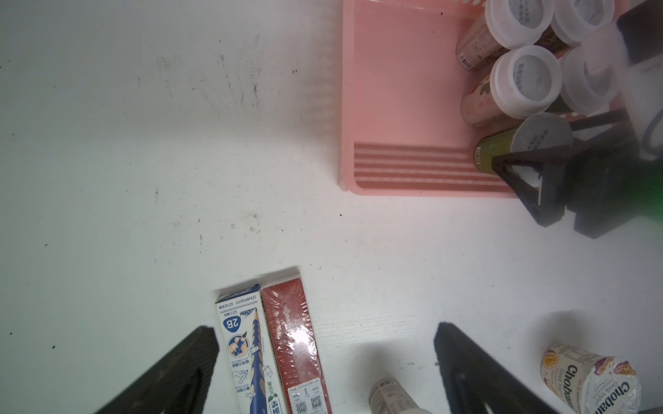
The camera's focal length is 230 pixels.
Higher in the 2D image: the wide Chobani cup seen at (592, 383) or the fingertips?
The fingertips
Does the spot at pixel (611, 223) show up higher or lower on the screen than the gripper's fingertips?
Higher
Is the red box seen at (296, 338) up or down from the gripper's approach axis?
Down
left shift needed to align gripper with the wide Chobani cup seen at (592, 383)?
No
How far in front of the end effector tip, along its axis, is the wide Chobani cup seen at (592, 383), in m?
0.097 metres
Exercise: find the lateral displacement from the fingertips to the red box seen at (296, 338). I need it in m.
Left 0.036 metres
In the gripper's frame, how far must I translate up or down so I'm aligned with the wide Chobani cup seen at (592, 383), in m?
Down 0.222 metres
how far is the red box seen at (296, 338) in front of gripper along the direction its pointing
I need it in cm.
10.9 centimetres
